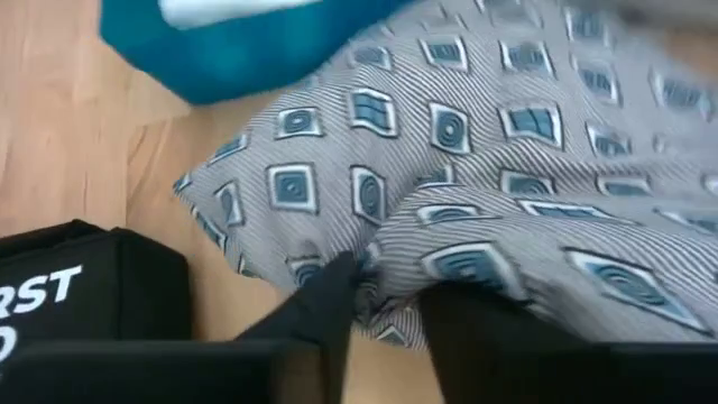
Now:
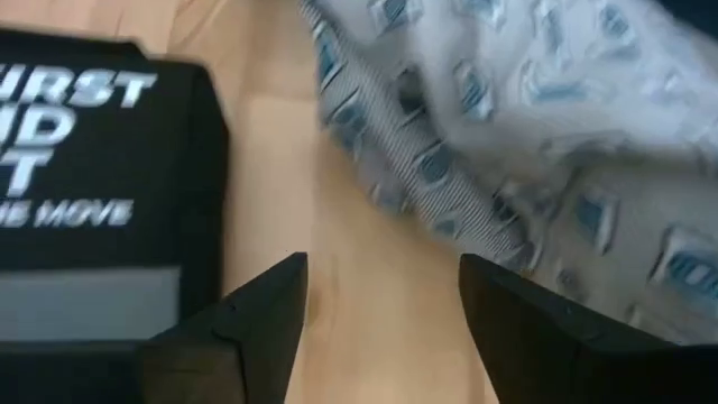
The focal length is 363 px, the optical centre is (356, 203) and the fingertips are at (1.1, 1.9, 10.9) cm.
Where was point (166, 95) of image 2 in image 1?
[92, 276]
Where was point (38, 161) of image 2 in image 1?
out of view
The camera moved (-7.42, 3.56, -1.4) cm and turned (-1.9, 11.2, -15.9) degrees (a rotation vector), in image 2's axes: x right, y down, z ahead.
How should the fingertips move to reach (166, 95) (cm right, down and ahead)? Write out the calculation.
Same point in image 1: (92, 276)
Lens distortion: small
Without the rotation = (92, 276) rotated by (1.9, -11.2, 15.9) degrees = (-46, 176)
Parallax in x = -46 - 166 = -212 px
Pixels from centre = -46 - 356 = -402 px
Depth = (focal length * move right - pixels from centre * move ahead) / parallax = (363 * (-7.42) - (-402) * (-1.4)) / (-212) = (-2693.46 - 562.8) / (-212) = -3256.26 / (-212) = 15.4 cm
Right of the camera = (x - centre x) * depth / focal length = (166 - 356) * 15.4 / 363 = -8.1 cm
Down from the camera = (y - centre y) * depth / focal length = (95 - 203) * 15.4 / 363 = -4.6 cm
Offset = (right, down, depth) - fingertips = (-8.1, -4.6, 15.4) - (1.1, 1.9, 10.9) = (-9.2, -6.5, 4.5) cm
Would closing now pinch that exact spot? no
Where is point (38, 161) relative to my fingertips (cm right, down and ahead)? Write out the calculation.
Same point in image 1: out of view, so can't triangulate
Estimated depth ~ 13.1 cm
Right of the camera = (x - centre x) * depth / focal length = (38 - 356) * 13.1 / 363 = -11.5 cm
Down from the camera = (y - centre y) * depth / focal length = (161 - 203) * 13.1 / 363 = -1.5 cm
Offset = (right, down, depth) - fingertips = (-11.5, -1.5, 13.1) - (1.1, 1.9, 10.9) = (-12.6, -3.4, 2.2) cm
Would closing now pinch that exact spot? no
